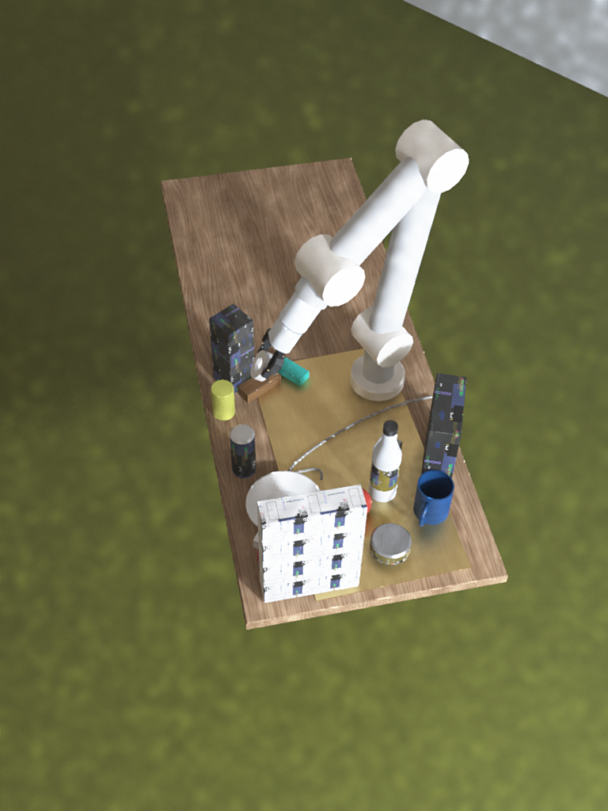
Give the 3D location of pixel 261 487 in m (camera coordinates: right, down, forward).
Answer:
(-0.092, 0.177, 2.275)

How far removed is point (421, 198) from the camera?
80.79 inches

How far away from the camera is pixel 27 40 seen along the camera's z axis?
4897 millimetres

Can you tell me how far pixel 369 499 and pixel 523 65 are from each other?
10.717 feet

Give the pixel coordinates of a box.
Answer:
(311, 542)

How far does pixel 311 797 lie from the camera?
273.7 cm

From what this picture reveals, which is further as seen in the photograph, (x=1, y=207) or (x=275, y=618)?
(x=1, y=207)

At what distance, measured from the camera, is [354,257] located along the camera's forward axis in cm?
202.5

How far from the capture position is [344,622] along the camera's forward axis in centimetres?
305.4

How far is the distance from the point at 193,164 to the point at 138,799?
2.590 metres

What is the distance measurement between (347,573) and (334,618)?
1.006m

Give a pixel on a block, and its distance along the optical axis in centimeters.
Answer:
(257,387), 243.4 centimeters

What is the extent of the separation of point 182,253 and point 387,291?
2.424ft

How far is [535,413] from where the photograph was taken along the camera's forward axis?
11.641ft

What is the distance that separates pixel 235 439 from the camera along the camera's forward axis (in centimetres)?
221.1

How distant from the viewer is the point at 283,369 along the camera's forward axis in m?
2.478

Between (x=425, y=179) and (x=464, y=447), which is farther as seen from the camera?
(x=464, y=447)

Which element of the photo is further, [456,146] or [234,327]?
[234,327]

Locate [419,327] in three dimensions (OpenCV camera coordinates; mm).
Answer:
(418, -281, 3790)
